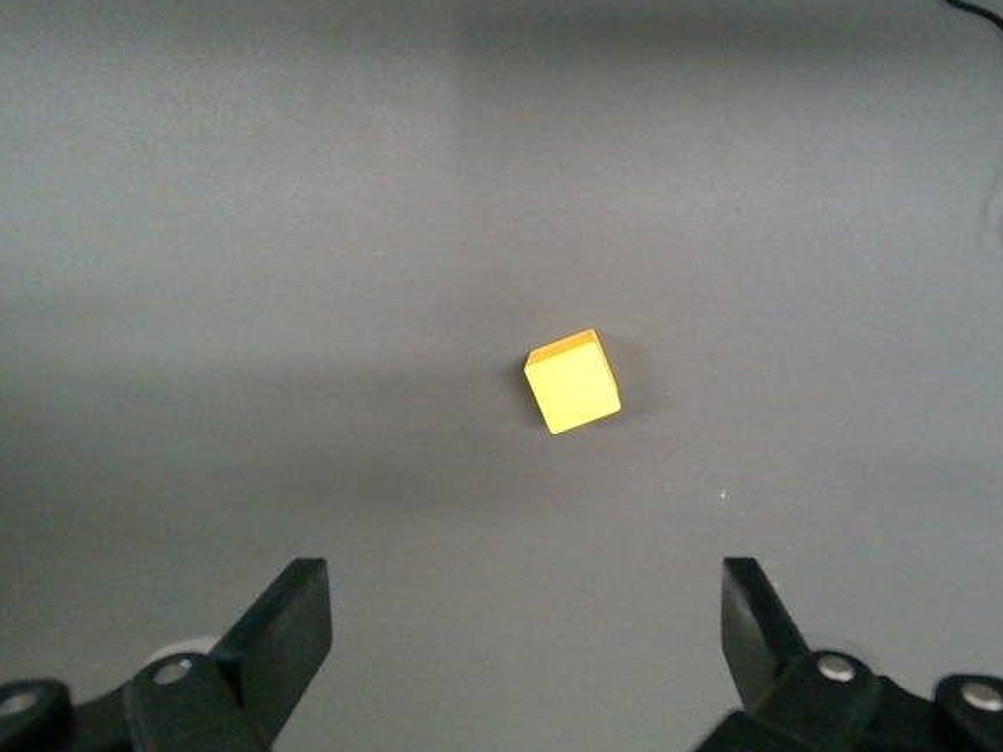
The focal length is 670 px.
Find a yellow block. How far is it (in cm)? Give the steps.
Location: (573, 381)
Edge pixels: (533, 397), (611, 367)
Size in pixels = sqrt((611 - 533)^2 + (397 - 367)^2) = 84 px
Real size: about 5.4 cm
Distance = focal length * real size / size in pixels = 670 * 5.4 / 84 = 43.1 cm
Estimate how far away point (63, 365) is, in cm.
49.8
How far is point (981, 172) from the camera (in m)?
0.455
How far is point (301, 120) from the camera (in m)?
0.458
